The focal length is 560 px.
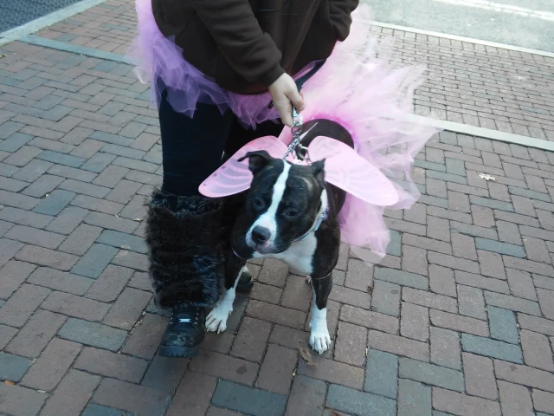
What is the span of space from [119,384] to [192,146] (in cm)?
119

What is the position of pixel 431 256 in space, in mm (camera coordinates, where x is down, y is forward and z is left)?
(334, 3850, -1053)

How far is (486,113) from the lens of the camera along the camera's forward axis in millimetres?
6214

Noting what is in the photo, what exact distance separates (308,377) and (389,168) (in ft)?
4.24

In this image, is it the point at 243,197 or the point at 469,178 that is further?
the point at 469,178

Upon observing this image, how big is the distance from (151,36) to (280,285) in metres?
1.68

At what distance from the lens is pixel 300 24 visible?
7.43 feet

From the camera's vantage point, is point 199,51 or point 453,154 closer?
point 199,51

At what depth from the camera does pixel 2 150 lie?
4.15 m

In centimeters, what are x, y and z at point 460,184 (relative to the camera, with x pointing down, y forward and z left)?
(-20, 478, -155)

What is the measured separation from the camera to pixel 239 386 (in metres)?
2.72

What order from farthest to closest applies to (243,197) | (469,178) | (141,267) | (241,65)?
(469,178) → (141,267) → (243,197) → (241,65)

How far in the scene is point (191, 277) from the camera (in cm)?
267

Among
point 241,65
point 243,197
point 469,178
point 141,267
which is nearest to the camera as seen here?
point 241,65

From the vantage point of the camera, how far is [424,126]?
3.21 meters

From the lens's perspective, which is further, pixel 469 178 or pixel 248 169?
pixel 469 178

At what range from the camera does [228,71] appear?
7.44 feet

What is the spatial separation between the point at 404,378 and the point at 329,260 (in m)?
0.81

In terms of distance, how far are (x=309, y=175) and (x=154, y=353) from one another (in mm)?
1263

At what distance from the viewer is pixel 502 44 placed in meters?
8.76

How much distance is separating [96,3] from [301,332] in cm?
620

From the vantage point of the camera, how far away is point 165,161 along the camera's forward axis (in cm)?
251

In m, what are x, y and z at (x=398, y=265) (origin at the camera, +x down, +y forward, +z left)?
(0.38, 3.72, -0.80)
